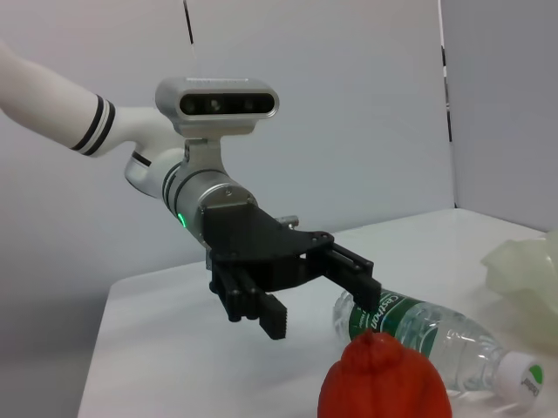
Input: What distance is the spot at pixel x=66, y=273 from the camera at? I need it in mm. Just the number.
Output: 832
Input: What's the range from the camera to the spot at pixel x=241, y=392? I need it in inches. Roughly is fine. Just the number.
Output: 18
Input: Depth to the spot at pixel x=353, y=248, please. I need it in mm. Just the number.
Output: 797
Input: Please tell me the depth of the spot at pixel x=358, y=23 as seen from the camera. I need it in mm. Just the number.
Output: 865
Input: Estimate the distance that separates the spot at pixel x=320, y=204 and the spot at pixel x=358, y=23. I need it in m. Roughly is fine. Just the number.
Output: 0.30
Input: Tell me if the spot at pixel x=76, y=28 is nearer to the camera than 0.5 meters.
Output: No.
